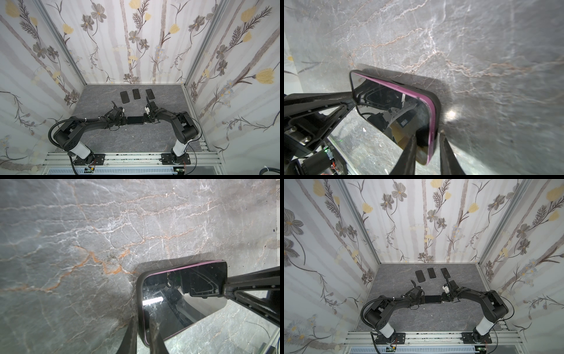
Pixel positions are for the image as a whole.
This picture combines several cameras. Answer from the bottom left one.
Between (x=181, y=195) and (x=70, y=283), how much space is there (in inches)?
6.22

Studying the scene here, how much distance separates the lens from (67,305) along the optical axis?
0.07m

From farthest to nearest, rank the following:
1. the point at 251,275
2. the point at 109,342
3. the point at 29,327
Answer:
1. the point at 251,275
2. the point at 109,342
3. the point at 29,327

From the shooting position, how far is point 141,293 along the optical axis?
0.09 metres

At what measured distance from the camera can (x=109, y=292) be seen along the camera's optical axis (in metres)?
0.09

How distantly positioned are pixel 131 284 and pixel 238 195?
291 mm

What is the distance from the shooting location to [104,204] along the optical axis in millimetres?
86

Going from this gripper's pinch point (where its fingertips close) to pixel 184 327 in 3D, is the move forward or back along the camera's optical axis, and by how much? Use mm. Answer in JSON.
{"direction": "forward", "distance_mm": 25}

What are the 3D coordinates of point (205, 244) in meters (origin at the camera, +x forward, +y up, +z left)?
(0.157, 0.031, -0.100)

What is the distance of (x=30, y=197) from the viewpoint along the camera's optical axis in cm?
6.5

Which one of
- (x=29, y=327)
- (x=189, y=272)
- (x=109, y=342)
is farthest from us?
(x=189, y=272)

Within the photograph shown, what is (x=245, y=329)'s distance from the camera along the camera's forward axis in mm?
235

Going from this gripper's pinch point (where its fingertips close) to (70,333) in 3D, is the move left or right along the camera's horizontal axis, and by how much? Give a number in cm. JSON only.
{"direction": "left", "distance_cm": 5.6}

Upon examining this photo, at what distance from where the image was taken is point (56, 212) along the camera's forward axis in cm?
7.1

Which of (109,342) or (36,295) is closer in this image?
(36,295)

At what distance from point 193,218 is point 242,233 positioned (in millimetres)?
170

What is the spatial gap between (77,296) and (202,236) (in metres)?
0.18

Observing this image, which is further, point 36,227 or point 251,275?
point 251,275

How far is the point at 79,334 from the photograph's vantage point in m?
0.08

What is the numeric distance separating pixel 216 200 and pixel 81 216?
210 mm

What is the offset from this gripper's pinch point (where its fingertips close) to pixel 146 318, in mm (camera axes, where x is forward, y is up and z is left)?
(3, 2, -4)

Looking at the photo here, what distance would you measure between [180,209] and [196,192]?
0.04 meters

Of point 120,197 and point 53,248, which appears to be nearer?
point 53,248

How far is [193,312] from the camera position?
125 mm

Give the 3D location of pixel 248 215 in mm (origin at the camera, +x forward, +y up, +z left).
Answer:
(239, 114, -259)

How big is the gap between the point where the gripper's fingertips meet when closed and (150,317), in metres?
0.009

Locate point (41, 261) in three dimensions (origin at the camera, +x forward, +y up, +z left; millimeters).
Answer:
(68, 3, 71)
